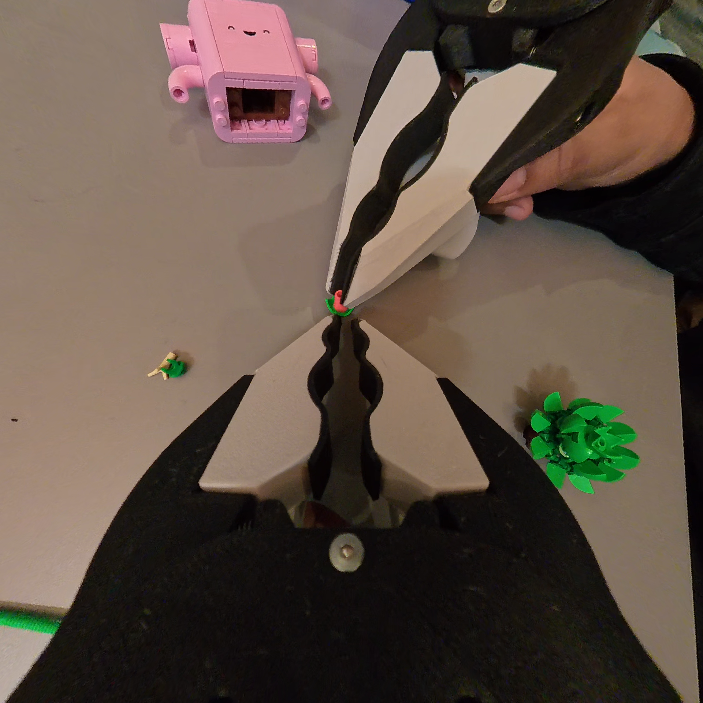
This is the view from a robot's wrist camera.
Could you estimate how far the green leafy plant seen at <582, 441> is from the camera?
14.0 cm

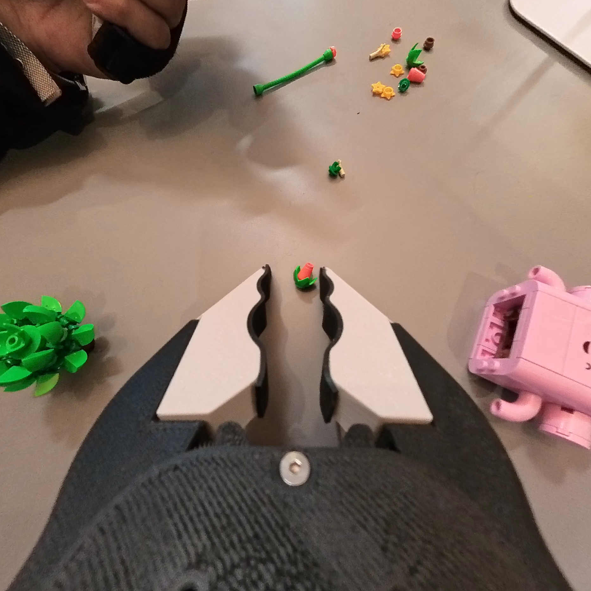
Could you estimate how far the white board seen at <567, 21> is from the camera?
19.5 cm

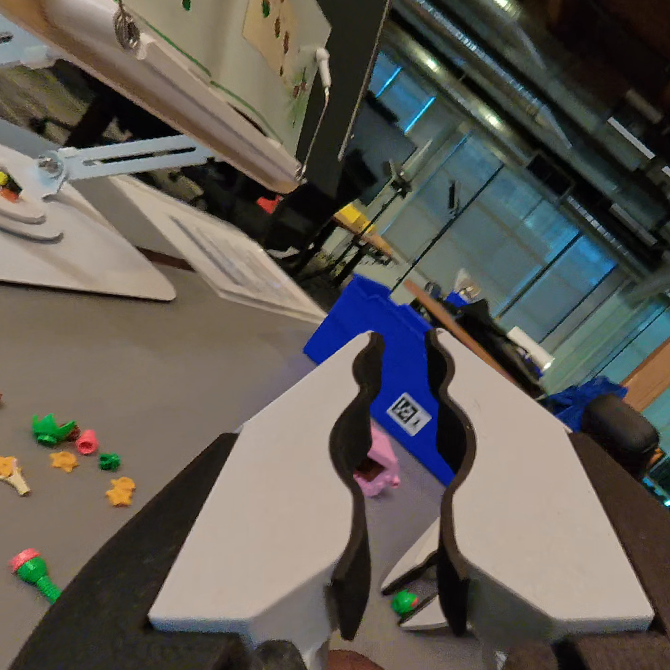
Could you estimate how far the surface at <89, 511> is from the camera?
20.0 cm

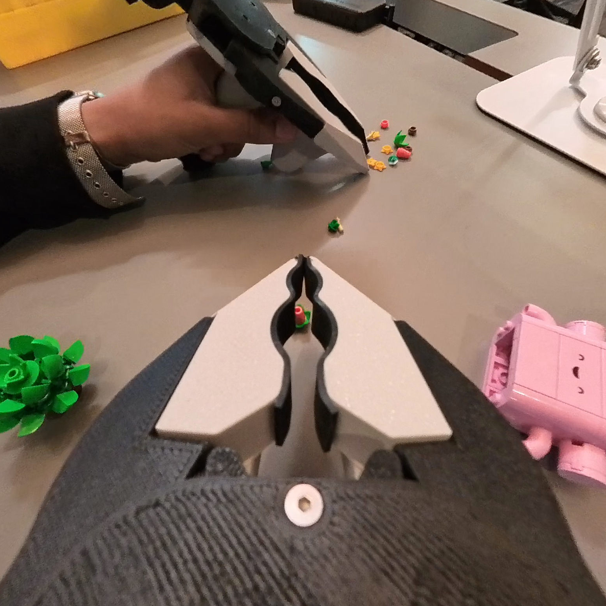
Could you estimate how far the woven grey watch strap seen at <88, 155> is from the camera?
20.5 cm

